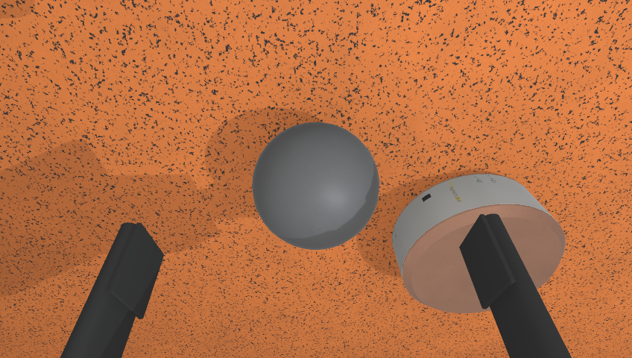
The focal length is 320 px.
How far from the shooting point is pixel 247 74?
0.470 feet

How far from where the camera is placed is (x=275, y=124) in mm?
157

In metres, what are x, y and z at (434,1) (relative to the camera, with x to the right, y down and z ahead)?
(0.048, -0.072, 0.128)

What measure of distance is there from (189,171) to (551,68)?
184 millimetres

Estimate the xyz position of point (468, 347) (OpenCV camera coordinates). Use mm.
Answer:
(135, 149, 281)

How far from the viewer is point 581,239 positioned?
206mm

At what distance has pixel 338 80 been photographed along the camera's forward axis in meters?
0.14

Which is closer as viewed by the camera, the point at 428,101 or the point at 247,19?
the point at 247,19

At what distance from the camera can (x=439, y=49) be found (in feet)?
0.45

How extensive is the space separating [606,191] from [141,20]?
257 millimetres

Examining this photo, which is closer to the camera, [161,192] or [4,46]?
[4,46]

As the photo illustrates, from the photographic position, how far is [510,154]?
169 mm

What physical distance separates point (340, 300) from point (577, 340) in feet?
0.72

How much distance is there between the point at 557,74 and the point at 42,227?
293mm

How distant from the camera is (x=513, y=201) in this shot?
0.15 m

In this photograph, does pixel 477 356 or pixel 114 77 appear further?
pixel 477 356

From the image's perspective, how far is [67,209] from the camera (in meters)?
0.19

